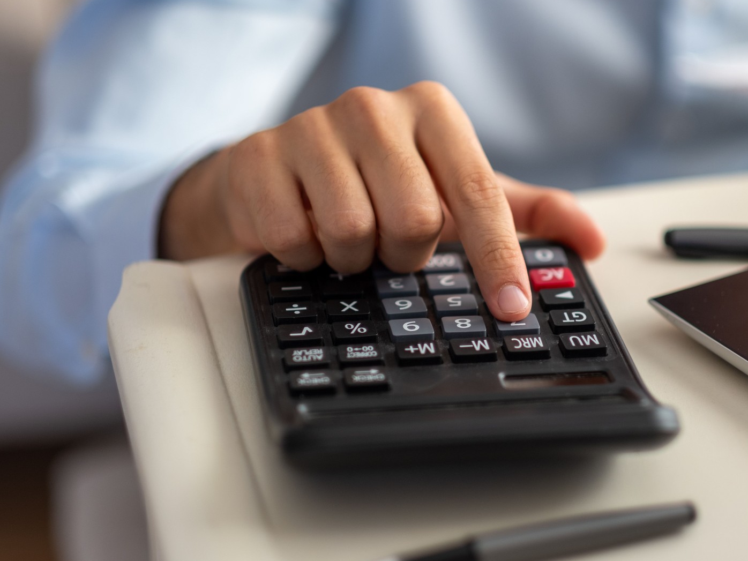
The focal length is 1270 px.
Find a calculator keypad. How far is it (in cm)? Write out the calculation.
Pixel: (422, 327)
Edge pixels: (271, 330), (595, 318)
Apparent size = √((595 - 271)² + (330 - 318)²) = 324 px
Real size ≈ 12.4 cm
Distance = focal length × real size / apparent size = 1270 × 12.4 / 324 = 48.6 cm
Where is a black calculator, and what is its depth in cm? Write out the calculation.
Pixel: (442, 364)
Edge pixels: (253, 348), (677, 416)
Apparent size = √((677 - 253)² + (416 - 348)²) = 429 px
Real size ≈ 15.5 cm
Distance = focal length × real size / apparent size = 1270 × 15.5 / 429 = 45.9 cm
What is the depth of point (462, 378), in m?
0.46
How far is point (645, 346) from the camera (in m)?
0.52
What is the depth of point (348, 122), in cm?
57.1
